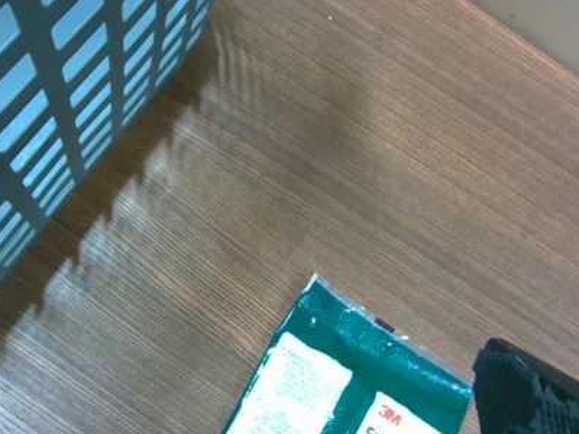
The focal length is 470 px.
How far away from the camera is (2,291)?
0.948 ft

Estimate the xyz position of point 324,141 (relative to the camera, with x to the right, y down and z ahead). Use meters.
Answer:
(0.027, -0.060, 0.376)

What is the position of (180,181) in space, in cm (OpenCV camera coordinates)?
(-8.1, -2.6, 33.9)

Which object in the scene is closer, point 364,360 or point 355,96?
point 364,360

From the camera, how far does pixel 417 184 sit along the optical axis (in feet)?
1.26

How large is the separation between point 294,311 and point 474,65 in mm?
278

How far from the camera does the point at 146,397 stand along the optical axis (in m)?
0.29

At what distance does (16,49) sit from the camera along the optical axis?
0.434ft

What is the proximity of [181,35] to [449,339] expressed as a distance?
27.9 centimetres

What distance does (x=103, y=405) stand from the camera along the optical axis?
287 millimetres

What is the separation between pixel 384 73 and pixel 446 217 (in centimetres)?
13.3

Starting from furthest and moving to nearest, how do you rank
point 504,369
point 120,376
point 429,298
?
point 429,298 → point 120,376 → point 504,369

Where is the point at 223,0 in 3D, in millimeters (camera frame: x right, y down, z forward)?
(-57, -185, 392)

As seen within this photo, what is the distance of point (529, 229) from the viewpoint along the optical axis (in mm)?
397

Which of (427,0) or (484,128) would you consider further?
(427,0)

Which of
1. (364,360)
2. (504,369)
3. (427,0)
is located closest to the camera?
(504,369)

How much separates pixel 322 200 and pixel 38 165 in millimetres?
212

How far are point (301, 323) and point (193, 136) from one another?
158mm

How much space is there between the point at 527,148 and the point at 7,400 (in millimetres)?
437

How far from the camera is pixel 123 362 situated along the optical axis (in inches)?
11.67

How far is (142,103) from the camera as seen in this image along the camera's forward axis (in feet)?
0.97

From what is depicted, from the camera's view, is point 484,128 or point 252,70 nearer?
point 252,70

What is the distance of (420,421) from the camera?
31.9 centimetres
